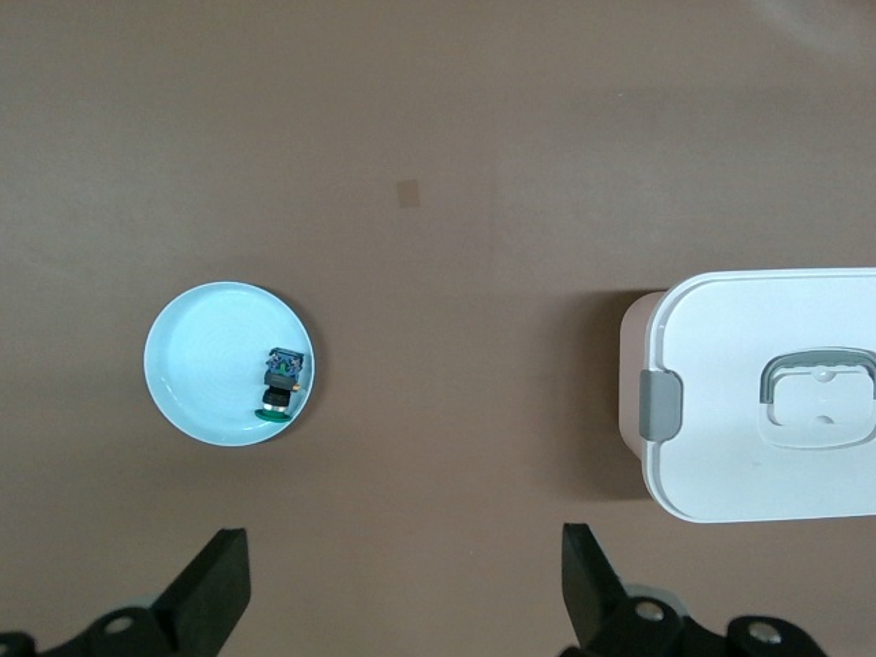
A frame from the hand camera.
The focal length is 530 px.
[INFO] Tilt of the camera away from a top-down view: 6 deg
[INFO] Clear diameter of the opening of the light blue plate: 6.9 in
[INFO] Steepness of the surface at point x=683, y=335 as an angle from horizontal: 2 deg
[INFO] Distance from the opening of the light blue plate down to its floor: 0.6 in
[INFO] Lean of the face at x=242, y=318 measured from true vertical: 88 deg
